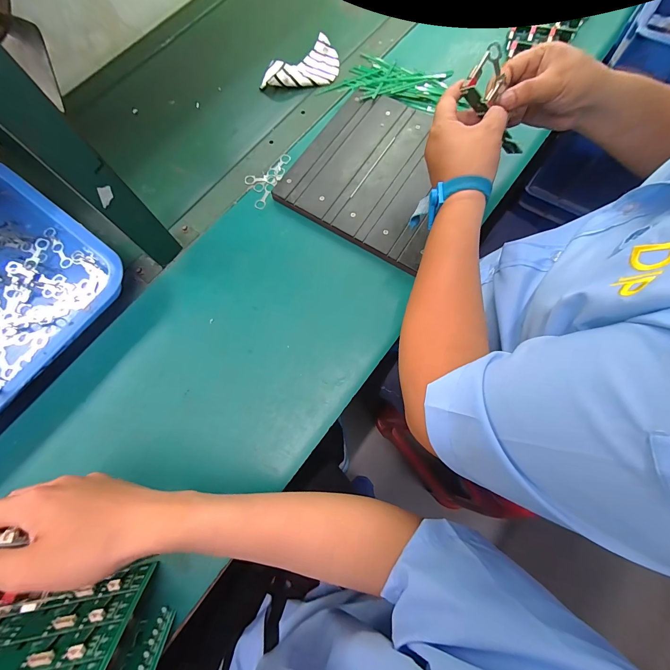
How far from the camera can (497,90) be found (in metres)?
0.339

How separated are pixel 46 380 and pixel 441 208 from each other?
513mm

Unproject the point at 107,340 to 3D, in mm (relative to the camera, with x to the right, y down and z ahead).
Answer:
(-295, 8, 392)

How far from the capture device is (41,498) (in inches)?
8.73

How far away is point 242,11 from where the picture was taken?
0.569 m

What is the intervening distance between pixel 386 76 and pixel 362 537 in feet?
2.189

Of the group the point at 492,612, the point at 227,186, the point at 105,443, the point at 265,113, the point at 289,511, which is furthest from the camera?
the point at 265,113

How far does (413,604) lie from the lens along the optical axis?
8.77 inches

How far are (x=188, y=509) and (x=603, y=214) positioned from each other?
1.493ft

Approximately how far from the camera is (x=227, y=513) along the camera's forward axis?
0.251 m

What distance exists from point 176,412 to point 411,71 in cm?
65.3

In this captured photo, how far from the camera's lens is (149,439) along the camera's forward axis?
359mm

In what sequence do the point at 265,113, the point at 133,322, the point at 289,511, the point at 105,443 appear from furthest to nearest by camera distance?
the point at 265,113 → the point at 133,322 → the point at 105,443 → the point at 289,511

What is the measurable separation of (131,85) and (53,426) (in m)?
0.574

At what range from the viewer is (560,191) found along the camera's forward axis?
0.659 m

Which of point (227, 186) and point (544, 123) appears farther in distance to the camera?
point (227, 186)

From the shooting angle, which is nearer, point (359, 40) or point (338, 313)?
point (338, 313)

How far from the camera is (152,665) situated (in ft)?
0.881

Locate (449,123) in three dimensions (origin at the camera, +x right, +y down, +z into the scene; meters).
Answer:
(0.115, -0.213, 0.303)

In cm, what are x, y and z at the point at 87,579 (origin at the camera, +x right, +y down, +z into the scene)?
(-17.2, 17.0, 20.9)

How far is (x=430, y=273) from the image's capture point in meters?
0.302

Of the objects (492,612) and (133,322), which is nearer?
(492,612)

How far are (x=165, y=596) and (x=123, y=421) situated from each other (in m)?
0.192
